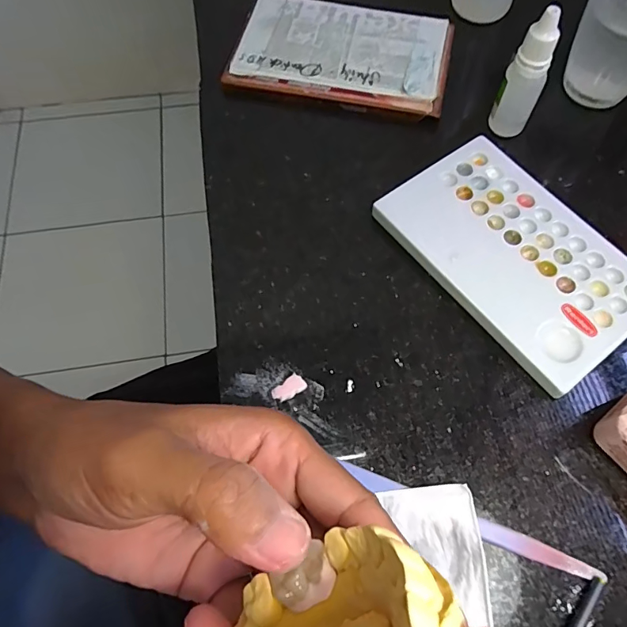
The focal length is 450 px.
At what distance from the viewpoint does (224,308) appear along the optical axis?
0.26 metres

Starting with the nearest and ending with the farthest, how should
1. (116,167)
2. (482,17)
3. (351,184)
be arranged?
1. (351,184)
2. (482,17)
3. (116,167)

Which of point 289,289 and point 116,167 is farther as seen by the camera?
point 116,167

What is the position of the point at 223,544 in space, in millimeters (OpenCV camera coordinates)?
(-23, 59, 113)

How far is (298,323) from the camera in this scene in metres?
0.26

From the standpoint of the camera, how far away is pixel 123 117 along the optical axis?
1463 mm

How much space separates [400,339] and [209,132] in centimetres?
19.2

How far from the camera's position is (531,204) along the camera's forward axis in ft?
0.90

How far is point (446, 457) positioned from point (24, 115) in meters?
1.69

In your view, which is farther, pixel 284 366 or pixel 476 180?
pixel 476 180

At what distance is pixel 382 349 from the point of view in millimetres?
248

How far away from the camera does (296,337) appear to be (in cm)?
25.3

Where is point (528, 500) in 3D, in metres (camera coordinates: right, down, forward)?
(0.107, 0.093, 0.209)

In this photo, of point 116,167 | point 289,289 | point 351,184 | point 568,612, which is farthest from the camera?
point 116,167

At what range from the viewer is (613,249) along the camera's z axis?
0.26 meters

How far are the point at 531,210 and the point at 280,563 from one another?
0.25 m

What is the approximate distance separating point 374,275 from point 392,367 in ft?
0.19

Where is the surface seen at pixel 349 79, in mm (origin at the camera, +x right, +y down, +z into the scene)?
(26, -160, 321)

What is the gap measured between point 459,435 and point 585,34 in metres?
0.28

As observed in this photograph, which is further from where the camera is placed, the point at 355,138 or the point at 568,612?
the point at 355,138

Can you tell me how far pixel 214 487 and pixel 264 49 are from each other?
12.50 inches

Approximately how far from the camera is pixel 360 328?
0.26 metres

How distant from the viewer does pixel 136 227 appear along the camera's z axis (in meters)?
1.31
